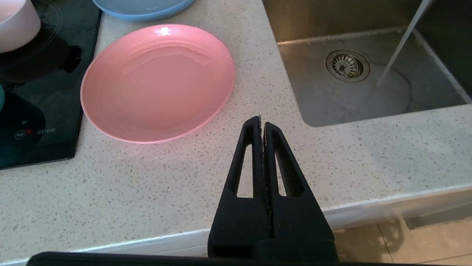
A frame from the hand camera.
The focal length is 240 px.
With the gripper opened to 20 inches, will the pink plate fit between the fingers?

Yes.

